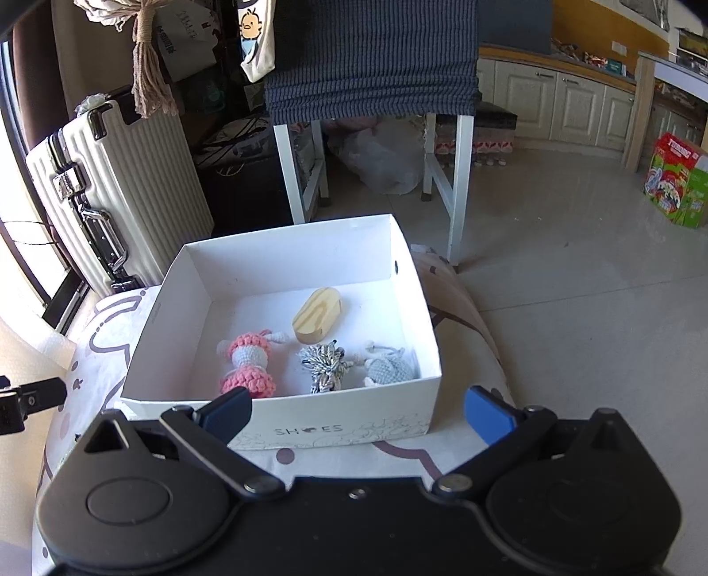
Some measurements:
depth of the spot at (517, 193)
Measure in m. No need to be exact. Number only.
1.05
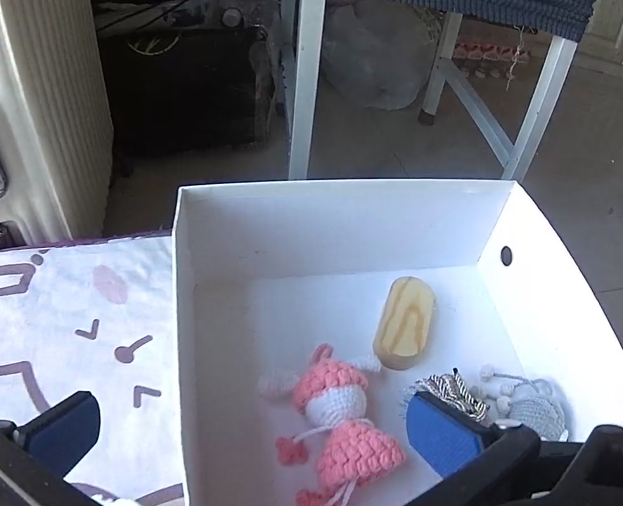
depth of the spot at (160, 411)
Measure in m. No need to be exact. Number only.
0.31
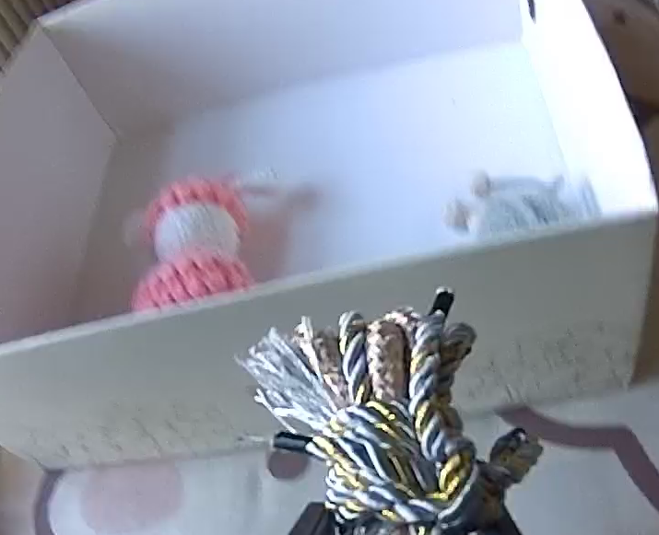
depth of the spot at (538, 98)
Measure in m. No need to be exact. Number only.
0.39
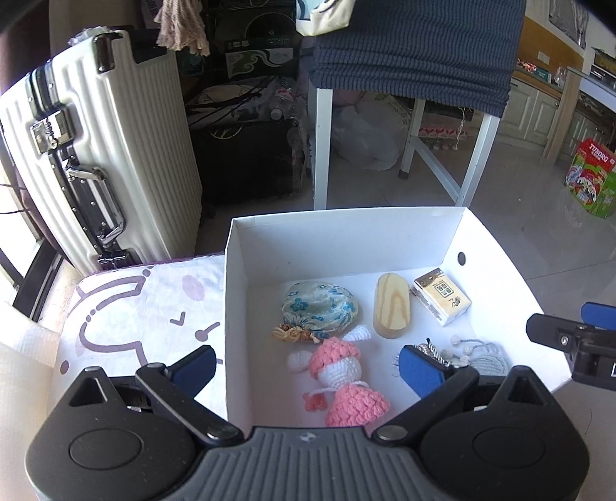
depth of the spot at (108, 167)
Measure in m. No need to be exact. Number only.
0.27
